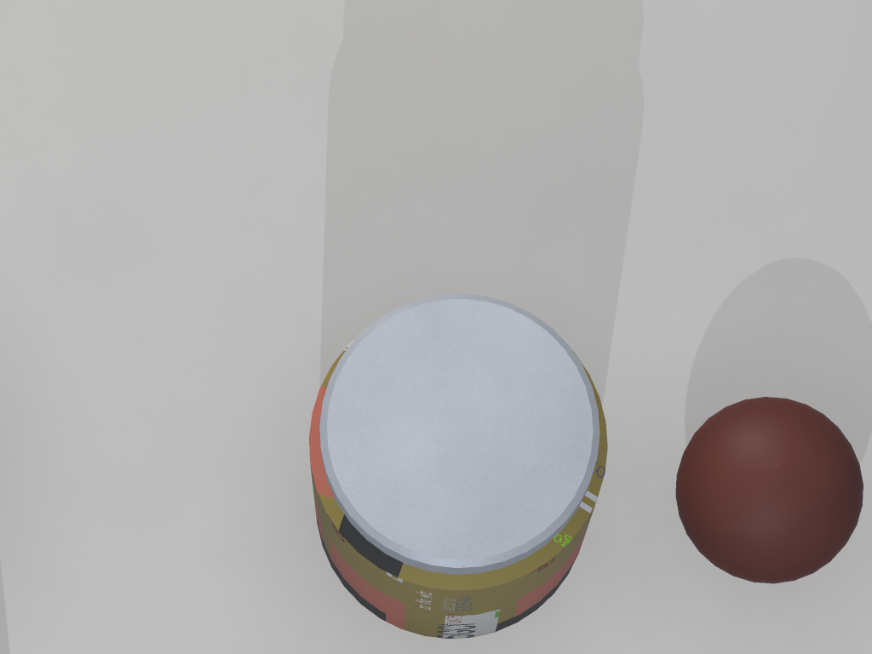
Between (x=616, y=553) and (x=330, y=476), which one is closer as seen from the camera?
(x=330, y=476)

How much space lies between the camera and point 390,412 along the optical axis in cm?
90.7

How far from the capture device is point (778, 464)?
38.16 inches

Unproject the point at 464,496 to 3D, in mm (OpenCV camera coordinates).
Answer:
(8, 47, 902)

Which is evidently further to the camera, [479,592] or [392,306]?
[392,306]

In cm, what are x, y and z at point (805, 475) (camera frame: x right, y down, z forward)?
(10.9, 4.4, 96.9)

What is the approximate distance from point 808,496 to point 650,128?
14.7 centimetres

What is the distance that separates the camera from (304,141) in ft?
3.444

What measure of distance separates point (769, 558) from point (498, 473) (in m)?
0.113

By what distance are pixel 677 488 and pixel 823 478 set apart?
47 mm

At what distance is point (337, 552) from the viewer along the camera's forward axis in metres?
0.961

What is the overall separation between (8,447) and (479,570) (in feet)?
0.627

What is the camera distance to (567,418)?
2.977ft

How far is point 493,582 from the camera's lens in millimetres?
916

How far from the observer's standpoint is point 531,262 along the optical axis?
1.041 metres

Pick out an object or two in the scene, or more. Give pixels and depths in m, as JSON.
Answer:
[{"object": "ball", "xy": [769, 490], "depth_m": 0.968}]

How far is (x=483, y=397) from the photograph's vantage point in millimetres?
908

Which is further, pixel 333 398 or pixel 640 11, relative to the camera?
pixel 640 11
